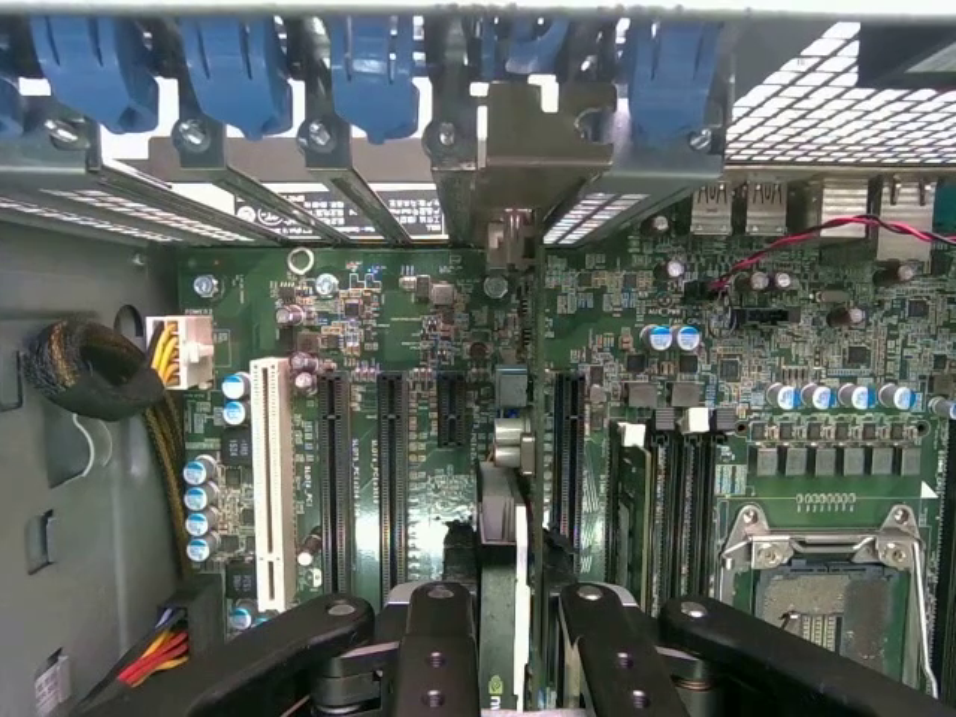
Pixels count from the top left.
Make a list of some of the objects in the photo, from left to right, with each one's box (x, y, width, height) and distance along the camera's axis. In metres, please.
- black braided cable: [24, 318, 163, 256]; 0.146 m
- blue plastic clip: [30, 16, 128, 118]; 0.079 m
- white power connector: [146, 315, 68, 75]; 0.186 m
- blue plastic clip: [179, 16, 114, 123]; 0.078 m
- green motherboard: [179, 232, 777, 457]; 0.204 m
- blue plastic clip: [326, 15, 92, 128]; 0.079 m
- blue plastic clip: [505, 18, 64, 57]; 0.085 m
- blue plastic clip: [624, 21, 97, 125]; 0.078 m
- red and black wire: [708, 215, 248, 76]; 0.182 m

